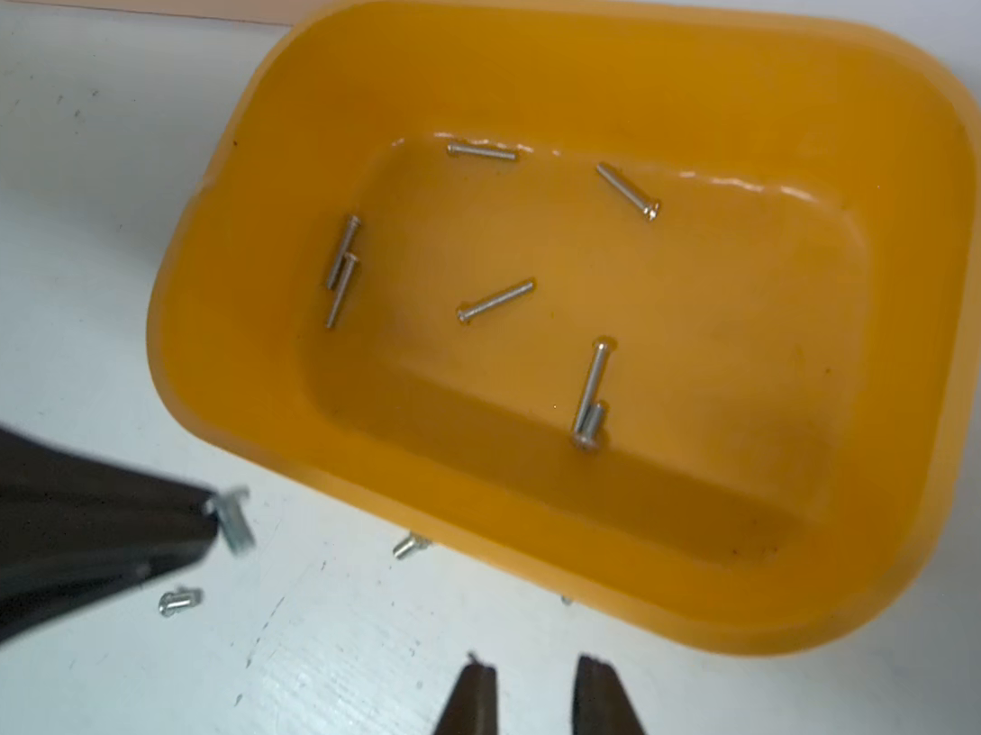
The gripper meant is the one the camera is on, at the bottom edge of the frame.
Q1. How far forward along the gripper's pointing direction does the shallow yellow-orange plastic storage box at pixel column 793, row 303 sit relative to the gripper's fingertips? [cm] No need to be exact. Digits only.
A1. 14

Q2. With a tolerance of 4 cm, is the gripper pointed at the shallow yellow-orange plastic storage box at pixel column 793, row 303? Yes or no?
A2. No

